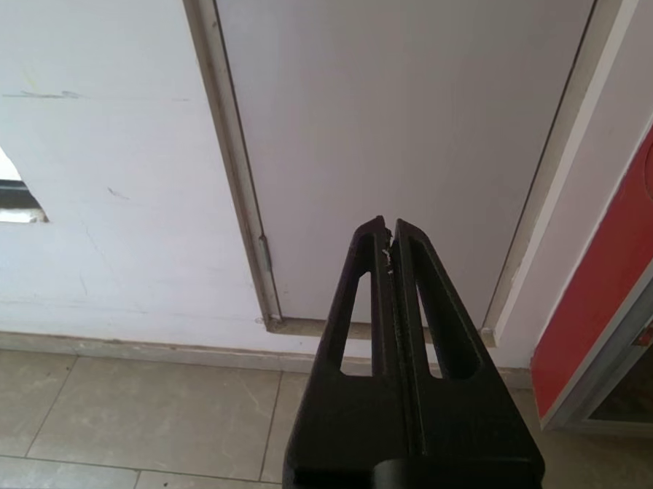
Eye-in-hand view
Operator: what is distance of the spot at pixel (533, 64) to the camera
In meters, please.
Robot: 0.681 m
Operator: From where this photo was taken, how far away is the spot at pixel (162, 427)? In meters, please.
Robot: 1.240 m
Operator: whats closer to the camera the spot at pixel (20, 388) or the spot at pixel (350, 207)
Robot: the spot at pixel (350, 207)
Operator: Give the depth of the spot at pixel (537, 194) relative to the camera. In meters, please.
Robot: 0.840 m
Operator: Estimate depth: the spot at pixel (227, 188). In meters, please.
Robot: 0.887 m
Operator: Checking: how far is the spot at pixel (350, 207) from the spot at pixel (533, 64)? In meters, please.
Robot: 0.395 m
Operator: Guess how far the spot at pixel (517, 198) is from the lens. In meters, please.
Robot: 0.854 m
